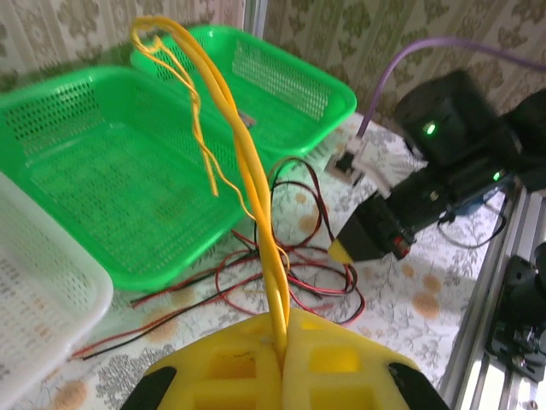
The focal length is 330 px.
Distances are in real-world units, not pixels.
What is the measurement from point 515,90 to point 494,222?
0.796 ft

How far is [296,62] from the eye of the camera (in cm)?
65.9

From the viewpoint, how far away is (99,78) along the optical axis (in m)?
0.53

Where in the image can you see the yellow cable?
[248, 162]

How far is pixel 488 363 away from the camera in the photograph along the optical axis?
16.99 inches

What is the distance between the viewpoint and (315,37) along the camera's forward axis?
0.78 metres

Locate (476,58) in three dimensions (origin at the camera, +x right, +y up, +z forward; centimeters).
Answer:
(37.1, 27.2, 60.9)

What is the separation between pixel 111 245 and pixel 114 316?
0.10 metres

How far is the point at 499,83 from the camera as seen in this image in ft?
1.99

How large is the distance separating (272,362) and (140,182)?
0.51 m

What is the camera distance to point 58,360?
0.27 metres

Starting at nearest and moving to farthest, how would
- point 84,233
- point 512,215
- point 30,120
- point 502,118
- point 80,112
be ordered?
point 502,118
point 84,233
point 30,120
point 80,112
point 512,215

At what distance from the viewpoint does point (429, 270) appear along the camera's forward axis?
0.51 metres

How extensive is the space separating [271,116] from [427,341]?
487 millimetres

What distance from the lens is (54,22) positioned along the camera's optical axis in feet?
1.63

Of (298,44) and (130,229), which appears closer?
(130,229)

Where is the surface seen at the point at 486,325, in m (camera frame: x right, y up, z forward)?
(0.299, -0.169, 0.467)

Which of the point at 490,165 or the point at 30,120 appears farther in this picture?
the point at 30,120
